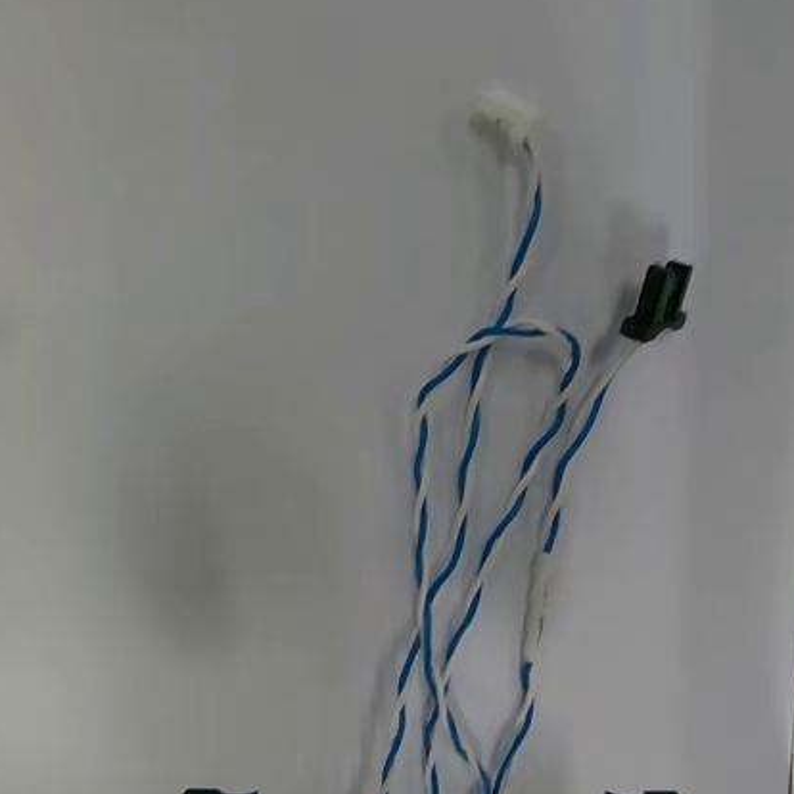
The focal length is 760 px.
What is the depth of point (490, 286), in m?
0.114
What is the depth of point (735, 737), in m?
0.139
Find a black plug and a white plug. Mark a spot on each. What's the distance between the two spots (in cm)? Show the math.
Black plug: at (662, 296), depth: about 11.1 cm
White plug: at (499, 112), depth: about 10.8 cm
Difference across the image: about 3.5 cm
Depth difference = 11.1 - 10.8 = 0.3 cm
Total distance = sqrt(difference across the image^2 + depth difference^2) = sqrt(3.5^2 + 0.3^2) = 3.5 cm
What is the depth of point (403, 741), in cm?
13.5
